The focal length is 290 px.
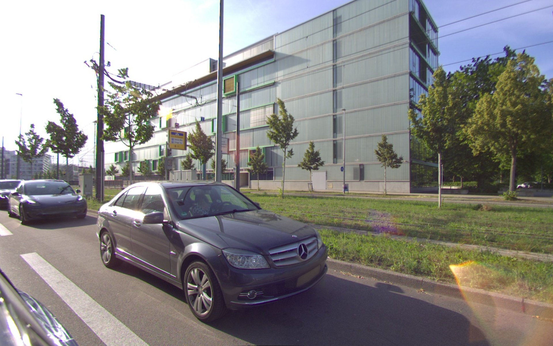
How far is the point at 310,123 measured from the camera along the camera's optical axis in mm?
44649

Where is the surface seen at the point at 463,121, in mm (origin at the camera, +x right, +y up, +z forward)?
(8919, 2298, 13399)

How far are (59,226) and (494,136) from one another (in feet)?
94.2

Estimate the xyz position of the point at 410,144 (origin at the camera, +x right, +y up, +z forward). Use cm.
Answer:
(1706, 325, 3545)

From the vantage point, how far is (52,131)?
62.4ft

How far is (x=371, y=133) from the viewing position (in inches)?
1506

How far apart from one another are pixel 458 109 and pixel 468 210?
4.48m

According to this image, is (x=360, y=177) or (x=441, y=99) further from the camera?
(x=360, y=177)

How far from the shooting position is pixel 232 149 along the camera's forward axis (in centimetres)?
5674

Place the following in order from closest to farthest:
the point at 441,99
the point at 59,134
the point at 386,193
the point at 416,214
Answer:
the point at 416,214
the point at 441,99
the point at 59,134
the point at 386,193

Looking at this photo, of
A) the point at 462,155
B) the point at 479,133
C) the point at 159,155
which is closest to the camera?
the point at 479,133

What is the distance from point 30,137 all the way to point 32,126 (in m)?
1.06

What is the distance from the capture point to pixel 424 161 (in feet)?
125

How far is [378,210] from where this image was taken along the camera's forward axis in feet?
43.8

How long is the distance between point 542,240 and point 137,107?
14672mm

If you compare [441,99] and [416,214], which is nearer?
[416,214]

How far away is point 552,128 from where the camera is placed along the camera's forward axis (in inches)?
825

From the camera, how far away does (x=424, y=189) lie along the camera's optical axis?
3996 cm

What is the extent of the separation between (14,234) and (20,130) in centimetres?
3019

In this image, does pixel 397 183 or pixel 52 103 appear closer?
pixel 52 103

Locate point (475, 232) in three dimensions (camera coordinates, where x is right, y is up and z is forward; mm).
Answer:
(5247, -1517, 7400)

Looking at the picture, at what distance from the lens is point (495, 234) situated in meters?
7.13

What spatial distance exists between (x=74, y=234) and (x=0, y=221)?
17.5 ft
